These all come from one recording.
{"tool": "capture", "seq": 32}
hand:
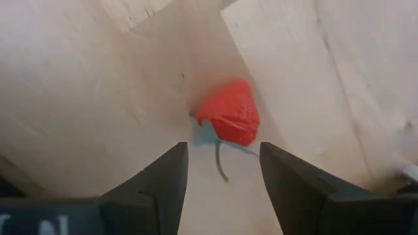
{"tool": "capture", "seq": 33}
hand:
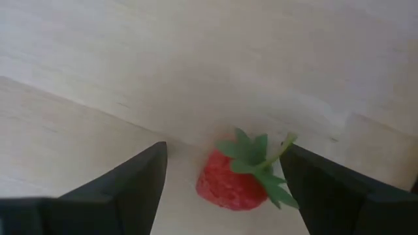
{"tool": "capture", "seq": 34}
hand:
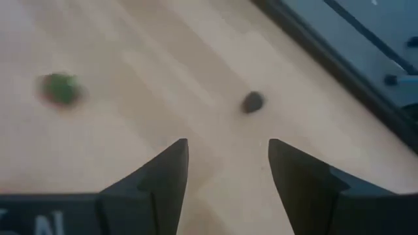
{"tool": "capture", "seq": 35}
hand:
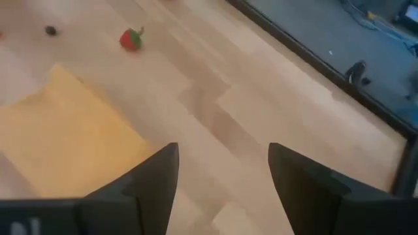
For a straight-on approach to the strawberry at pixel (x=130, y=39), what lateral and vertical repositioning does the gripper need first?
6.3 inches to the left, 2.2 inches up
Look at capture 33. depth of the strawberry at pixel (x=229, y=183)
Approximately 4.0 inches
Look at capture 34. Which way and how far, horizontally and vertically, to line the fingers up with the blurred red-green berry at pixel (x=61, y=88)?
6.4 inches to the left, 0.4 inches up
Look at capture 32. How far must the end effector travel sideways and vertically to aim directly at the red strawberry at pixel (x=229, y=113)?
0.0 inches to the left, 0.8 inches up
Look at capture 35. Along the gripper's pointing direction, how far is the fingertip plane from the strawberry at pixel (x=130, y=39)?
Approximately 12.7 inches
